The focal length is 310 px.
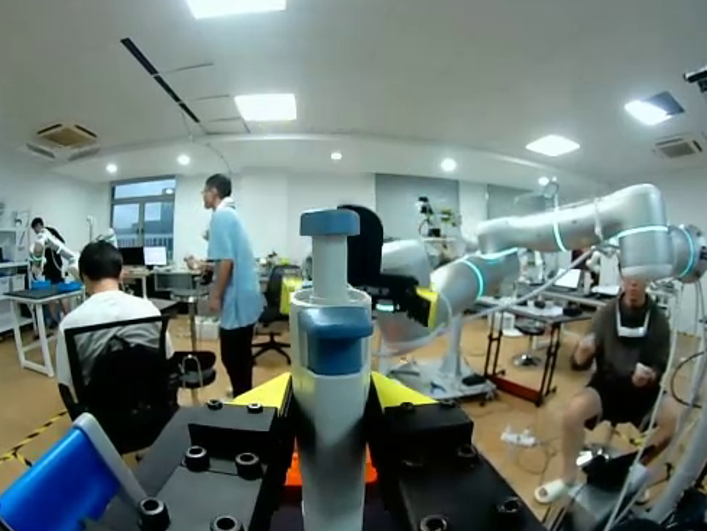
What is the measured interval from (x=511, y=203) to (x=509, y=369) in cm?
435.8

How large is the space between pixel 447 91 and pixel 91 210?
20.251ft

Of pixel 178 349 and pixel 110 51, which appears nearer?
pixel 110 51

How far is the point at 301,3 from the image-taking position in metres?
1.334

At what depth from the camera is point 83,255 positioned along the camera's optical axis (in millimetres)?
867

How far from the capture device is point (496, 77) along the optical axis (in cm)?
210.1

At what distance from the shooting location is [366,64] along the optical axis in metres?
2.122

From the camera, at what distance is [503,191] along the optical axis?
19.315 ft

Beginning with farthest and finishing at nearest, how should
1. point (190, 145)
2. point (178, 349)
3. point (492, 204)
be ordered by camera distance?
1. point (492, 204)
2. point (190, 145)
3. point (178, 349)

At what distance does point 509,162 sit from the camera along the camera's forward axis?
426.7 centimetres

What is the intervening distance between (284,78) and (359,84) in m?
0.689

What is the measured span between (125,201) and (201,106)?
366.9cm

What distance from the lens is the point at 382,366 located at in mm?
2006

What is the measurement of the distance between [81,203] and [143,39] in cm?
437.0

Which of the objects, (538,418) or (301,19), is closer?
(301,19)

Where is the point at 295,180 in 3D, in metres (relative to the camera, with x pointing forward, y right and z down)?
(5.214, -1.007, -1.509)

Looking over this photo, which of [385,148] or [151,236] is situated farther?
[151,236]

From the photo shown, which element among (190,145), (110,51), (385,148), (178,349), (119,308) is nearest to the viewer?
(119,308)

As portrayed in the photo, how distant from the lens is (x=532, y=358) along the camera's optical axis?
114.94 inches

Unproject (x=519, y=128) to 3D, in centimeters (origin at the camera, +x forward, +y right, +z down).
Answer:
(310.2, 207.6, -165.7)

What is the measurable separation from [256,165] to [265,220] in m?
0.955

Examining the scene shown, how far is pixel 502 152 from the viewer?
407.1 cm

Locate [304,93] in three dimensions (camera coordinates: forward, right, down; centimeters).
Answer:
(260.0, -44.6, -166.0)
